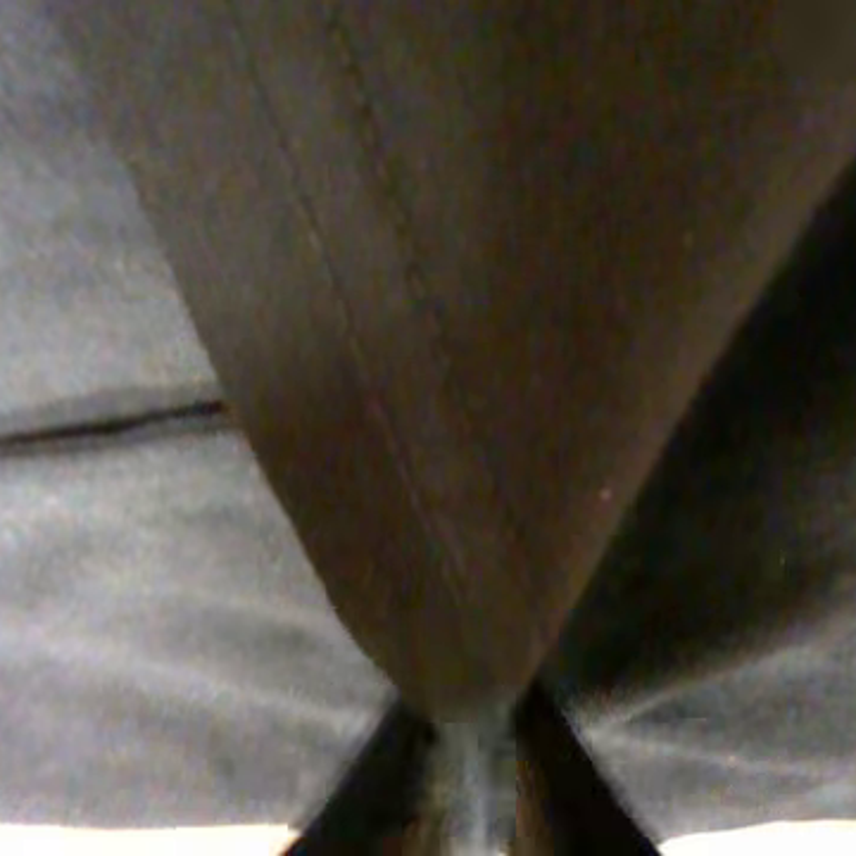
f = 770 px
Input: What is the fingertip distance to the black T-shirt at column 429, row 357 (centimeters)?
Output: 4.3 centimeters
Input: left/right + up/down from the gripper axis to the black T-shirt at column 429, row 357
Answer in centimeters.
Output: 0.5 centimeters to the left and 4.0 centimeters up
